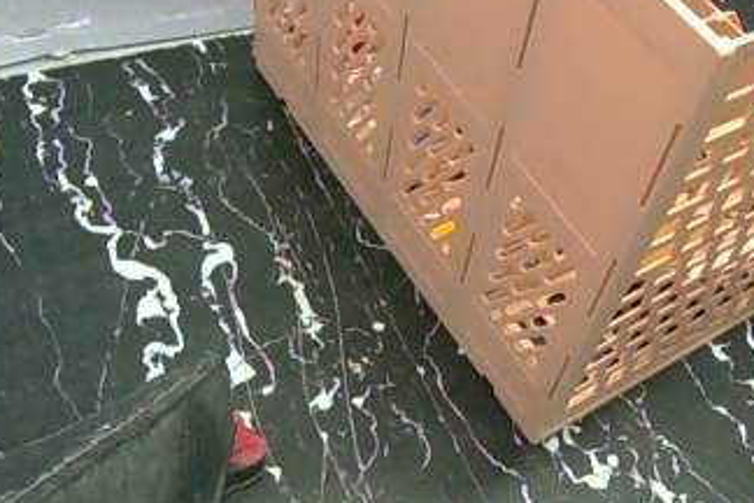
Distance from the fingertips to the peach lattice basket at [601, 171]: 0.208 m.
